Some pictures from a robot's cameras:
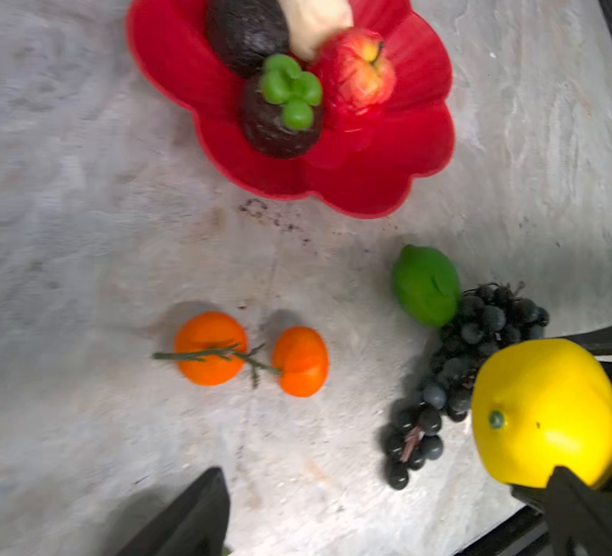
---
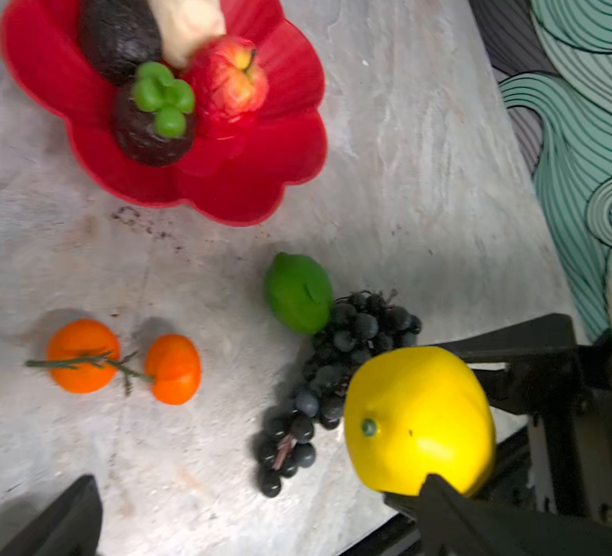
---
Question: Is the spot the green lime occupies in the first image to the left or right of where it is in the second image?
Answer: Right.

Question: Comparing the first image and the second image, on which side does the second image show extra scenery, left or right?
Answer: Right.

